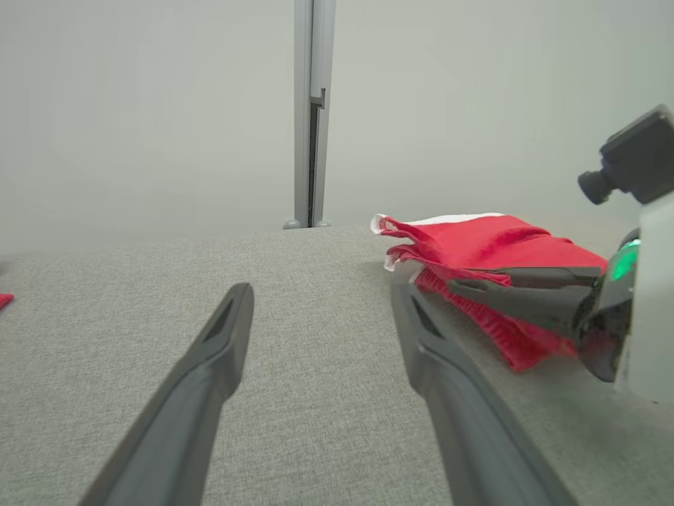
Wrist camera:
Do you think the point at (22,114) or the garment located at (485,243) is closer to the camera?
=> garment located at (485,243)
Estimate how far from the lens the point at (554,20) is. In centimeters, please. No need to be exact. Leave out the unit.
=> 67
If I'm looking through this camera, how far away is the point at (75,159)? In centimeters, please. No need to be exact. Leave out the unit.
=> 60
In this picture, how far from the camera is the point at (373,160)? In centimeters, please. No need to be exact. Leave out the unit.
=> 73
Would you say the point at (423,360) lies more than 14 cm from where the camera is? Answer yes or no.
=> no
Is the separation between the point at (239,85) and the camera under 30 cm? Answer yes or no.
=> no
